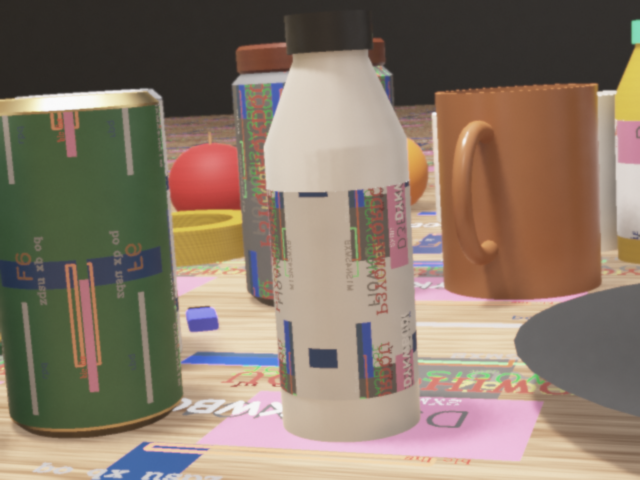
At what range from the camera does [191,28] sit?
352.8cm

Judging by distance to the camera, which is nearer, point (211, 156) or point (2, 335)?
point (2, 335)

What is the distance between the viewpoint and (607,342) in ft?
1.443

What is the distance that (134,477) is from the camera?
354mm

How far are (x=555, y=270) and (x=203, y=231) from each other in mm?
264

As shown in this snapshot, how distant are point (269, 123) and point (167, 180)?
10.4cm

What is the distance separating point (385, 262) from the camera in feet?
1.212

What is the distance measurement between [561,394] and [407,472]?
95 millimetres

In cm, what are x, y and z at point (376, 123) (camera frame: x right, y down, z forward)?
(1.9, -3.9, 36.6)

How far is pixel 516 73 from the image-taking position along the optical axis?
323.1 cm

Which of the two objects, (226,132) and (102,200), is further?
(226,132)

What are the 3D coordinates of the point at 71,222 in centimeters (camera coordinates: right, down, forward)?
(-8.6, -0.6, 38.1)

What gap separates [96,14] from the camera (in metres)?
3.625

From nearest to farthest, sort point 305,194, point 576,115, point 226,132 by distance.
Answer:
point 305,194 < point 576,115 < point 226,132

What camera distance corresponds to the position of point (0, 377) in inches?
19.18

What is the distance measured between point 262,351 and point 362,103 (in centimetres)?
17.4

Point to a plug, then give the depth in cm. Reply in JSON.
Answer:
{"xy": [202, 319], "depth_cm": 55.0}

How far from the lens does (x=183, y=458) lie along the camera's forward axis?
1.211ft

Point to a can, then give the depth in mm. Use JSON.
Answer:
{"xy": [86, 265], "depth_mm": 384}
